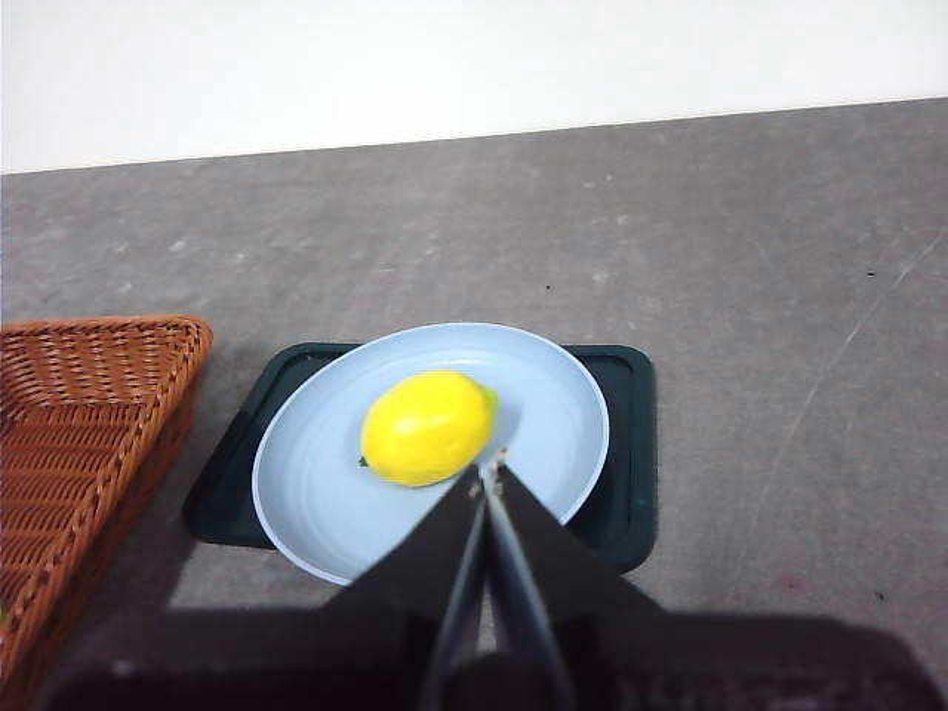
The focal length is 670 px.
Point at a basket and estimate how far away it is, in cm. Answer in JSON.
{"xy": [97, 391], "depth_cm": 46.9}
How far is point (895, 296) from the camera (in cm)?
44.7
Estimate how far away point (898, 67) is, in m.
0.638
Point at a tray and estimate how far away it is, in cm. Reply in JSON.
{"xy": [613, 522], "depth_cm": 34.5}
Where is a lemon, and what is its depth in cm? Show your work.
Location: (430, 425)
Endpoints: (379, 475), (473, 380)
Size in pixels = √((473 − 379)² + (475 − 380)²) = 134 px
Real size ≈ 7.1 cm
Distance from the camera = focal length × real size / size in pixels = 670 × 7.1 / 134 = 35.5 cm
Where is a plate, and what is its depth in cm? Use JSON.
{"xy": [334, 517], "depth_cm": 36.2}
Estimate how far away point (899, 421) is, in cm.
37.0
